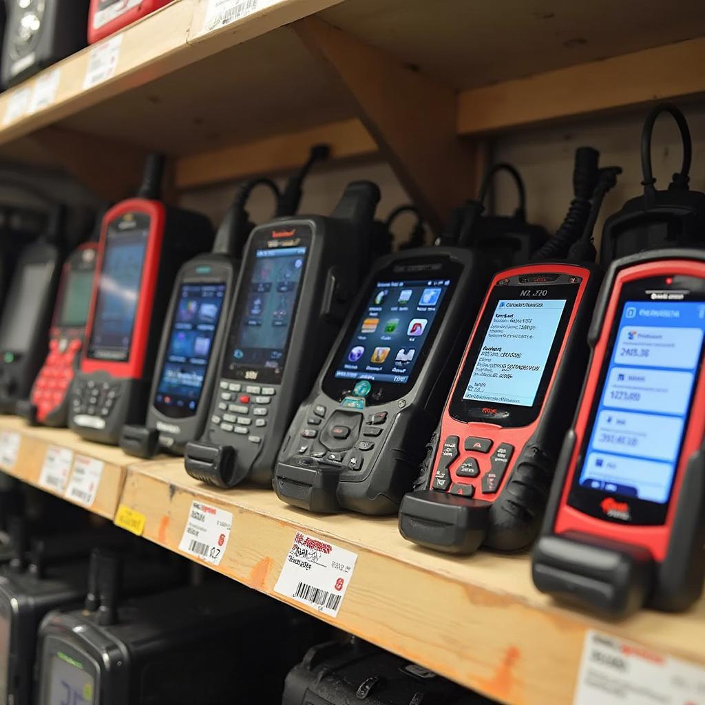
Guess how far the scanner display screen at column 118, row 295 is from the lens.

978 millimeters.

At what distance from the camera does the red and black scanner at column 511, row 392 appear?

647 millimeters.

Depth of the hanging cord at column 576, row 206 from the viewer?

748 millimeters.

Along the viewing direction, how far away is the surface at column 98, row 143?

1180 millimeters.

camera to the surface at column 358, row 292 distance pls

794 millimeters.

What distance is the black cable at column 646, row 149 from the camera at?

679 millimeters.

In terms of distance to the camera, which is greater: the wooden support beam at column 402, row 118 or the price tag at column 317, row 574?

The wooden support beam.

